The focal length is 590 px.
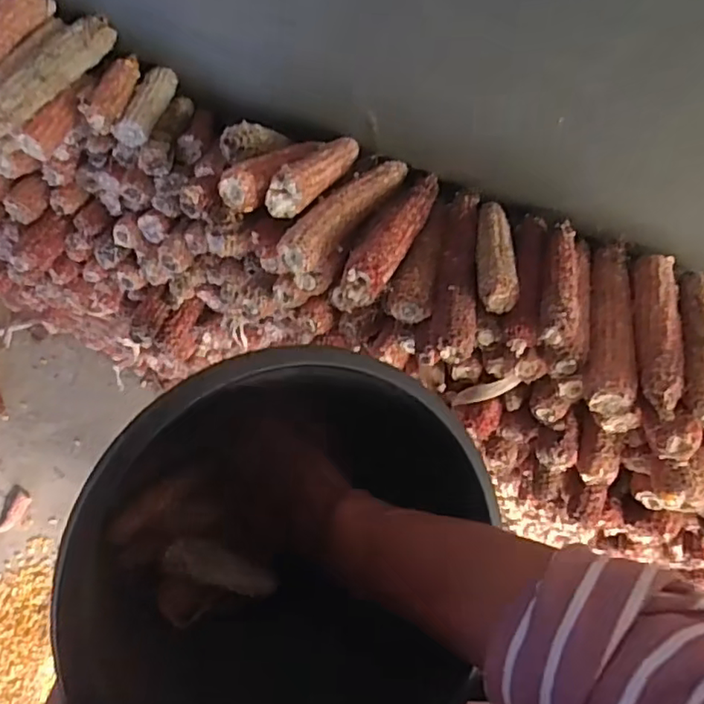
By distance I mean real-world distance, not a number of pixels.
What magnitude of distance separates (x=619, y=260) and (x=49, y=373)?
3.719 ft

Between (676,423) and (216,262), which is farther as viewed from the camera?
(216,262)

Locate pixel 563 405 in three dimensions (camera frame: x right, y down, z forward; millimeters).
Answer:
(159, 40, 445)

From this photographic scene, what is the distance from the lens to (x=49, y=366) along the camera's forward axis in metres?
1.225

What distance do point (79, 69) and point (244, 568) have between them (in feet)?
1.453

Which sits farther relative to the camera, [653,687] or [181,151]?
[181,151]

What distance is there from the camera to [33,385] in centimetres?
121.5

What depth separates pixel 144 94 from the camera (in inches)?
20.69

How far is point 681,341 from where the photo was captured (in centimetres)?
40.0

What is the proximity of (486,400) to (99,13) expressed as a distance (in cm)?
48.1

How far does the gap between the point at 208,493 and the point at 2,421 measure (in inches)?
36.35

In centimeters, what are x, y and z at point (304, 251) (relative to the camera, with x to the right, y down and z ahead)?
(-3.2, -6.8, 40.4)

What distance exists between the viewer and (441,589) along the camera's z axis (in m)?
0.314

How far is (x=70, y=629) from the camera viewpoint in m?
0.254

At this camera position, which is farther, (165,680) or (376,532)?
(165,680)

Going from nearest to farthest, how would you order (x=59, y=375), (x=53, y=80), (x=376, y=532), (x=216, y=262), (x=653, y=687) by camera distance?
(x=653, y=687) → (x=376, y=532) → (x=53, y=80) → (x=216, y=262) → (x=59, y=375)

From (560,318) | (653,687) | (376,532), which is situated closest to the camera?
(653,687)

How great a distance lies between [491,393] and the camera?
0.456 meters

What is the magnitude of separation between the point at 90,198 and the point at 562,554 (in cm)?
56.1

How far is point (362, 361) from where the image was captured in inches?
12.43

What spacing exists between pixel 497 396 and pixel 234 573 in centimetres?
24.3

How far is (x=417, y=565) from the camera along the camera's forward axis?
323 millimetres

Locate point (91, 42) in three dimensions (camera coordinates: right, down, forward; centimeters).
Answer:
(-22.8, -27.0, 52.0)
